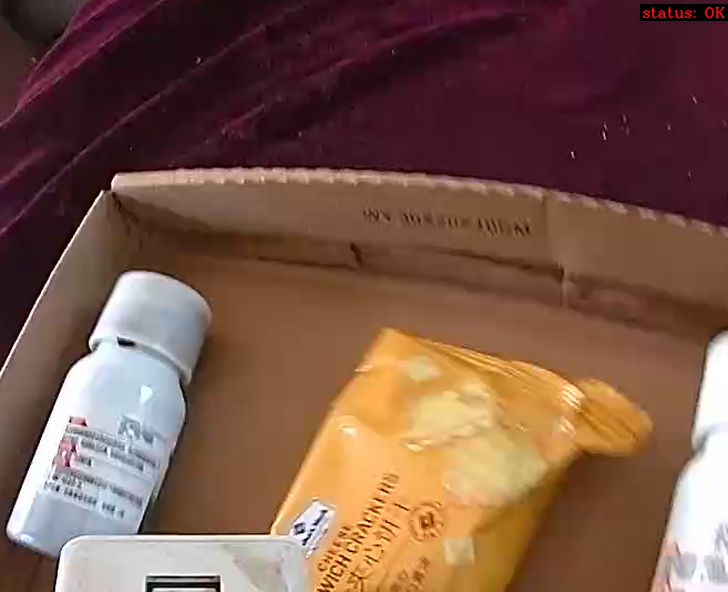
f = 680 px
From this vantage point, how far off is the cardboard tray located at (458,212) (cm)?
approximately 15 centimeters
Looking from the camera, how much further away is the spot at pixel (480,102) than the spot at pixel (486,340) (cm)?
approximately 5 centimeters
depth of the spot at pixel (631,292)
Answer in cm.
approximately 15 centimeters
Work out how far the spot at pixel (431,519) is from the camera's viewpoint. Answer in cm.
approximately 12 centimeters
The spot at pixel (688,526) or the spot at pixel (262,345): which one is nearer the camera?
the spot at pixel (688,526)
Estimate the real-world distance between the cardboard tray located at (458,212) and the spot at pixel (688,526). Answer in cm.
approximately 8 centimeters
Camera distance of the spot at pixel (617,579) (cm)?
approximately 13 centimeters
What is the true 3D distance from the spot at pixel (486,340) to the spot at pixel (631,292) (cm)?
approximately 4 centimeters
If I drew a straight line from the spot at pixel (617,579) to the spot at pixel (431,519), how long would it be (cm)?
approximately 5 centimeters
